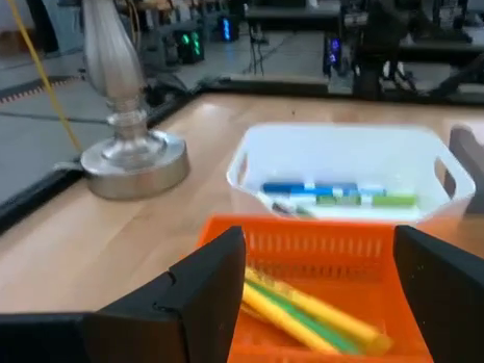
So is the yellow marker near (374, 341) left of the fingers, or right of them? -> right
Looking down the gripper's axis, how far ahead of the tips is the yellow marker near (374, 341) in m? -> 0.068
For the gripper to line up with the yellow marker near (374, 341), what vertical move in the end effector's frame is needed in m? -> down 0.114
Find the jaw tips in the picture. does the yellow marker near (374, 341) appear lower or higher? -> lower
